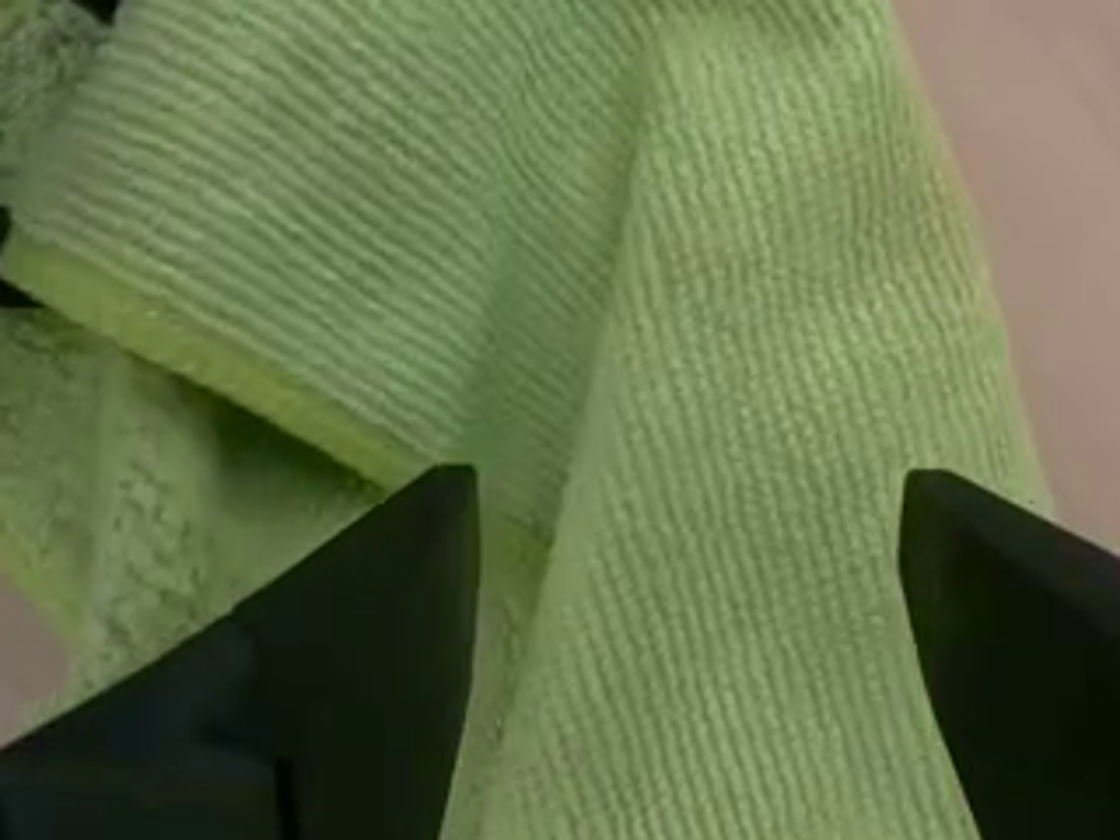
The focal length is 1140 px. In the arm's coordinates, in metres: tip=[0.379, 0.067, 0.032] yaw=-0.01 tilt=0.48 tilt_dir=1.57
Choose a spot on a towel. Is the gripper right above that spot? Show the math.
Towel: at (680, 449)
Going straight down, the gripper lands at: (702, 511)
Offset right in the picture ≈ -0.002 m
Offset up in the picture ≈ 0.007 m
Picture right, in the arm's axes = (cos(yaw), sin(yaw)) = (cos(-0.01), sin(-0.01)) = (1.000, -0.010)
Picture up, in the arm's axes = (-sin(yaw), cos(yaw)) = (0.010, 1.000)
Move = offset right · picture right + offset up · picture up = -0.002 · (1.000, -0.010) + 0.007 · (0.010, 1.000) = (-0.002, 0.007) m
Goal = tip + move = (0.379, 0.067) + (-0.002, 0.007) = (0.377, 0.074) m
Distance to move = √((-0.002)² + 0.007²) = 0.007 m
Lined up (within 0.02 m)? 0.007 < 0.02, so yes
